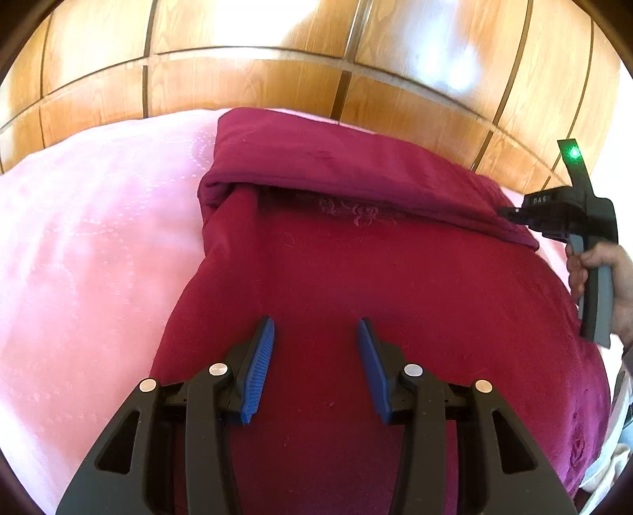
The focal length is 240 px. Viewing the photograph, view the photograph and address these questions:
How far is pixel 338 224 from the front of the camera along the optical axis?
164mm

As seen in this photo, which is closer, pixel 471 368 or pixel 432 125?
pixel 471 368

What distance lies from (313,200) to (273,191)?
30mm

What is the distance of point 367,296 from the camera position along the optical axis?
131mm

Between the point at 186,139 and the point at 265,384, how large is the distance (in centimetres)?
27.6

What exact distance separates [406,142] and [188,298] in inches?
10.35

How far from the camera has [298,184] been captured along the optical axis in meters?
0.154

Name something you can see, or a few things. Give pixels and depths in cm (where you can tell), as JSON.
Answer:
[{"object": "sleeve", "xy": [356, 174], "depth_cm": 16.4}, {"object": "pink bedcover", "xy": [91, 254]}, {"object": "glossy wooden panelled wall", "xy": [277, 60], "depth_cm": 29.5}]

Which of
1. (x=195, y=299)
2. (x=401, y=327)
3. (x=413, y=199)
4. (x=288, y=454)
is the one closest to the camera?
(x=288, y=454)

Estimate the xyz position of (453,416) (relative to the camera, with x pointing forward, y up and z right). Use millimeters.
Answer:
(62, -49, 46)

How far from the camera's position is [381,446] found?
3.12 inches

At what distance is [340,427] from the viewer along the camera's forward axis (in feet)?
0.274

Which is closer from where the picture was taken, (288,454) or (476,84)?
(288,454)

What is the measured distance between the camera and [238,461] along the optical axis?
6.7 centimetres

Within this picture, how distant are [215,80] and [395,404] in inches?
18.51

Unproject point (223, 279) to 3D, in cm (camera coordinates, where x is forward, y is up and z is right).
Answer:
(11.2, -0.6, -4.4)

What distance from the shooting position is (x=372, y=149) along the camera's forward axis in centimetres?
20.3

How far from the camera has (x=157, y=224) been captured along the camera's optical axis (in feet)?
0.457
